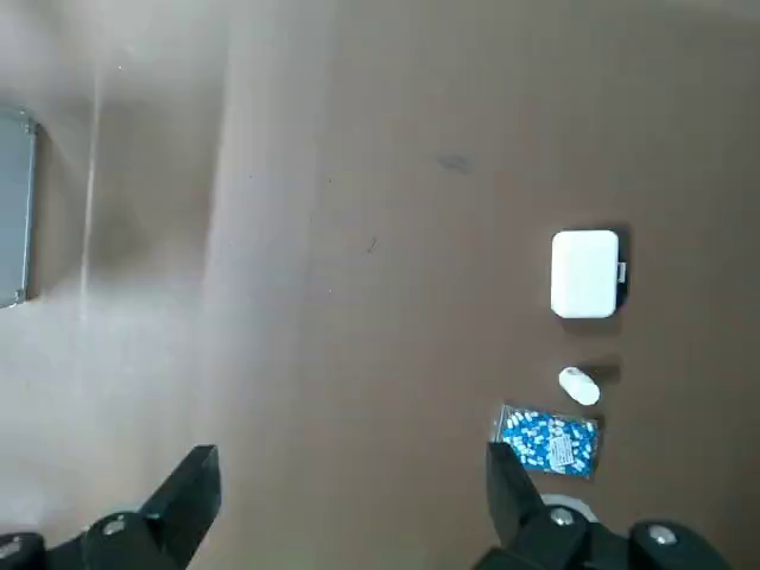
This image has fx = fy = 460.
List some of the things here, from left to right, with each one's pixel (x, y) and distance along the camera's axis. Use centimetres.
- gray metal box: [17, 128]; 55.6 cm
- blue patterned packet: [543, 441]; 61.5 cm
- white round object: [577, 384]; 57.4 cm

